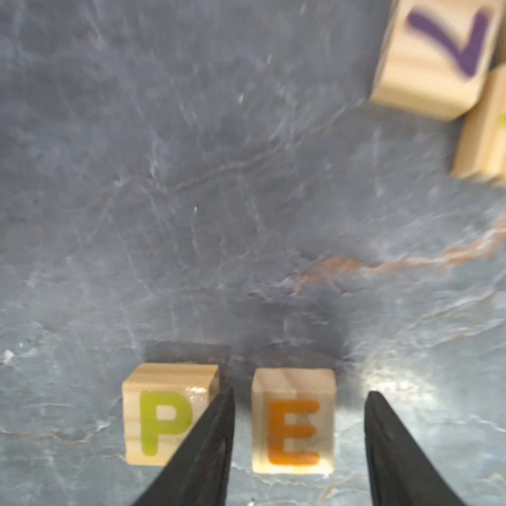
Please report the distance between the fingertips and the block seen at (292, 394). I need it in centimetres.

about 0.4 centimetres

